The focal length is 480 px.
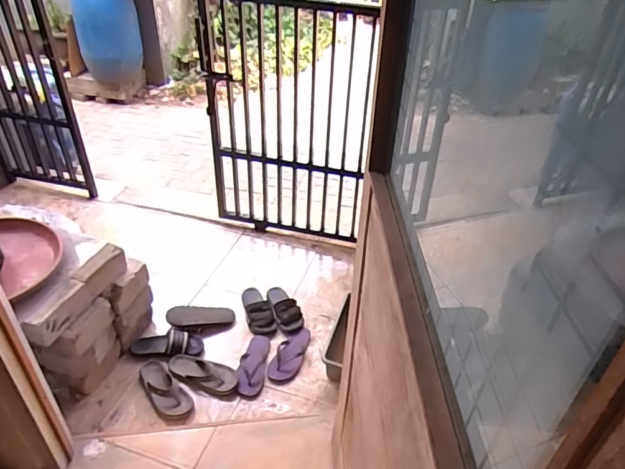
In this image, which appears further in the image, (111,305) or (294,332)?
(294,332)

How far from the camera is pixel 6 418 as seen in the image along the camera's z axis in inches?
48.68

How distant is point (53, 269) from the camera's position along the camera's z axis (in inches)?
64.72

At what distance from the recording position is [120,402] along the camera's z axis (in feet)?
5.57

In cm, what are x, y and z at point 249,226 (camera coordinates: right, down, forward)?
(-33.4, -4.5, 256.2)

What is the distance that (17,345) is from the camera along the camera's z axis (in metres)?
1.16

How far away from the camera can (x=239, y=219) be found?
2.58m

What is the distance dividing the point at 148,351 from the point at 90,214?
113.5 cm

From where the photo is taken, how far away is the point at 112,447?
1.50 m

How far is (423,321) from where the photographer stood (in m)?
0.52

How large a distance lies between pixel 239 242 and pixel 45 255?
938mm

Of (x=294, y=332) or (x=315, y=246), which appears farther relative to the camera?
(x=315, y=246)

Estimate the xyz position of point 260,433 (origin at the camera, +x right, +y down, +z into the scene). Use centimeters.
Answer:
(-16.9, 64.6, 155.8)

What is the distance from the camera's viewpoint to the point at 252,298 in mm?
2126

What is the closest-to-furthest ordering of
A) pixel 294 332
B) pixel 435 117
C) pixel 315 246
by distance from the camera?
pixel 294 332, pixel 435 117, pixel 315 246

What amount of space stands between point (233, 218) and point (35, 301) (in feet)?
3.83

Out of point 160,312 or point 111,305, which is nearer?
point 111,305

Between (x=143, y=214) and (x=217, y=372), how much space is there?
1256 millimetres

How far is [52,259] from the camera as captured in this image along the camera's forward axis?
169.4cm

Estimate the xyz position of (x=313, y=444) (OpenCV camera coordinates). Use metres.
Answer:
(0.005, 0.668, 1.521)

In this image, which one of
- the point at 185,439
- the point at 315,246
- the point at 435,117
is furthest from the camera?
the point at 315,246

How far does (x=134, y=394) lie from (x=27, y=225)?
74.1 centimetres

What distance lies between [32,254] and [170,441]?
2.685 feet
